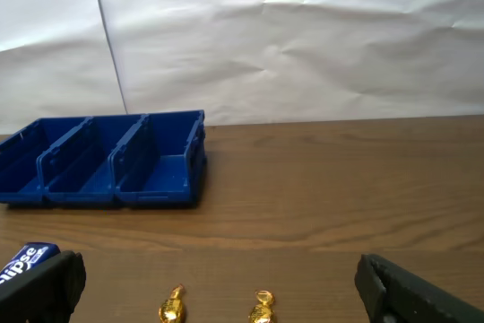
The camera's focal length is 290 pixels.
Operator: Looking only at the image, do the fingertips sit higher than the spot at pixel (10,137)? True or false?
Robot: False.
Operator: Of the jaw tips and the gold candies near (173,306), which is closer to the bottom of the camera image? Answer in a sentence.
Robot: The gold candies near (173,306) is closer to the bottom edge than the jaw tips.
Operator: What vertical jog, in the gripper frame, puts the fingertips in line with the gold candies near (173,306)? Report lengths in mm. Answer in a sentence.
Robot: The TCP, moving up or down in the end effector's frame to center on the gold candies near (173,306), needs to go 158 millimeters down.
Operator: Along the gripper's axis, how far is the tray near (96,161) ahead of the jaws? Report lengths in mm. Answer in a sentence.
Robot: Counting only the direction the gripper points, the tray near (96,161) is ahead of the jaw tips by 358 millimeters.
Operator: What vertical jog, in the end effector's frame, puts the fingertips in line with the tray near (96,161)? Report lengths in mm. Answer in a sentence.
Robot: The gripper's vertical error to the tray near (96,161), expressed in its own frame, is 156 millimeters down.
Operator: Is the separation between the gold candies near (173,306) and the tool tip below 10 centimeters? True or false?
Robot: False
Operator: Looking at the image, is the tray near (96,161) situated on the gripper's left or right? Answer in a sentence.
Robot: To grasp the tray near (96,161), the jaws have to slide left.
